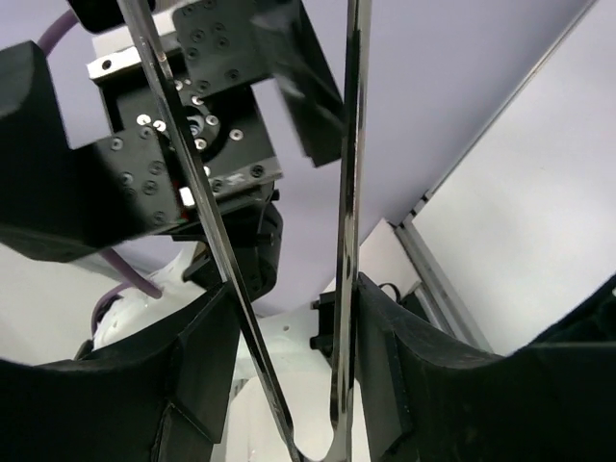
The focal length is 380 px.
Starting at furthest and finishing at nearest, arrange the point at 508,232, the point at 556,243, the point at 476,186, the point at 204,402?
the point at 476,186, the point at 508,232, the point at 556,243, the point at 204,402

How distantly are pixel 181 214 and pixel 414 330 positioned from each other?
121mm

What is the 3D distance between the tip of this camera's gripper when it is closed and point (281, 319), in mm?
277

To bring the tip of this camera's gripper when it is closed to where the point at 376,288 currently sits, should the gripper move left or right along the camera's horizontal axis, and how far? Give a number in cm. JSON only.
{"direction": "right", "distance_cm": 2.7}

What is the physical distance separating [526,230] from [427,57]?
0.942 feet

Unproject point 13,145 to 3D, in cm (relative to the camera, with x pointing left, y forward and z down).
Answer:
(10.3, 13.1, -3.1)

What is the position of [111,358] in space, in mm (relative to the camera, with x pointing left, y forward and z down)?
(38, 71, 24)

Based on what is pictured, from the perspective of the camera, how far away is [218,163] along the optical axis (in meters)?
0.184

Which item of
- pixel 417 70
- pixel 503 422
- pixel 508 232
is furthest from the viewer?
pixel 417 70

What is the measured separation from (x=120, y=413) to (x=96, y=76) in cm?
19.0

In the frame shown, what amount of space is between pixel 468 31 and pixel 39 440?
61.7cm

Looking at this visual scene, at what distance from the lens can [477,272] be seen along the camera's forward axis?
43.1 centimetres

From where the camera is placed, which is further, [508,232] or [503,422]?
[508,232]

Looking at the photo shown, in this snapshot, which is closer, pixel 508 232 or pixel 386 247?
pixel 508 232

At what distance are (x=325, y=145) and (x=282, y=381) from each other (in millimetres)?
659

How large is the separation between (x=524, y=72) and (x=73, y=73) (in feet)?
2.022

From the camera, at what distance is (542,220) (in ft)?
1.265

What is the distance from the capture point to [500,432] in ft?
0.133

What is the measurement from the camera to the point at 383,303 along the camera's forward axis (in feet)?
0.357

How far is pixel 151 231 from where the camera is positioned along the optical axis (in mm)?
171

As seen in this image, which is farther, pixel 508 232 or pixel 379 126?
pixel 379 126

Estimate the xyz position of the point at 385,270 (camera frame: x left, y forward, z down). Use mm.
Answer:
(-117, 589, 58)

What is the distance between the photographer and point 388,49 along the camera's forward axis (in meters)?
0.525

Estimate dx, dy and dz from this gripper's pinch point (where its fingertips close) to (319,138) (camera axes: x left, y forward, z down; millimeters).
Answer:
(-9, 5, -58)

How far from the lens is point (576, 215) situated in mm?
355

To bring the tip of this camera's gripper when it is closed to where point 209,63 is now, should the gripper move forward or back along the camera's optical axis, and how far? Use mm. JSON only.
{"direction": "forward", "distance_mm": 31}

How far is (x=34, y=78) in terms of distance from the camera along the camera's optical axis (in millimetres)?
157
